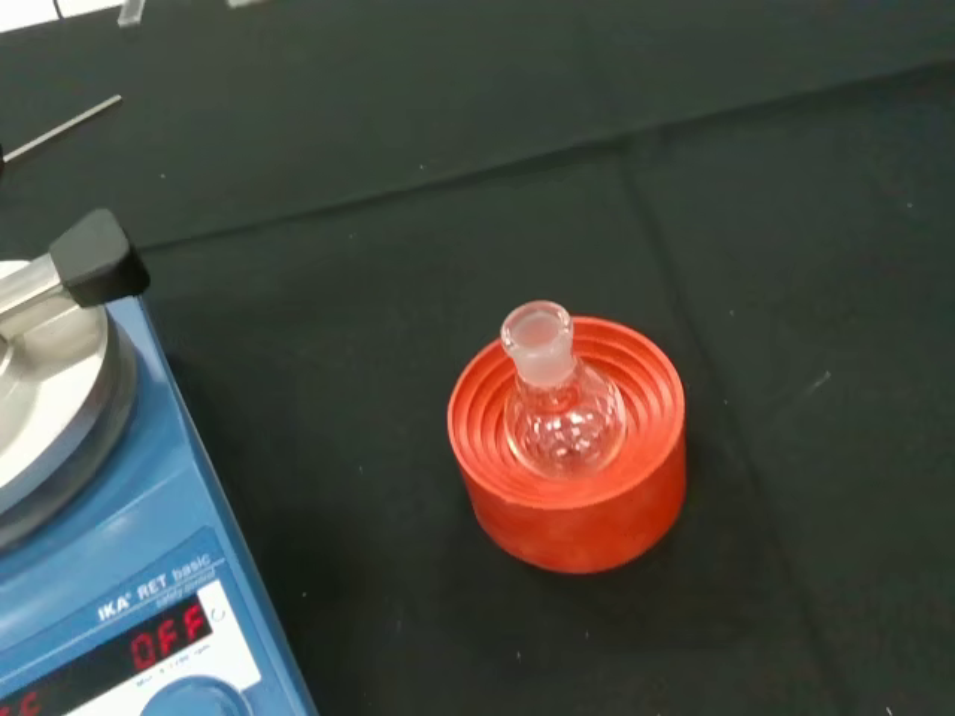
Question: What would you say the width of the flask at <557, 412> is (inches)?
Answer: 1.6 inches

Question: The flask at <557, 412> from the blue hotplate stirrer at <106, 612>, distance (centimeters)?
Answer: 18.0 centimeters

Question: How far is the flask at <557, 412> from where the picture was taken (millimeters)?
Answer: 348 millimeters

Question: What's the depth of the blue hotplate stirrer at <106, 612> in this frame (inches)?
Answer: 13.1 inches

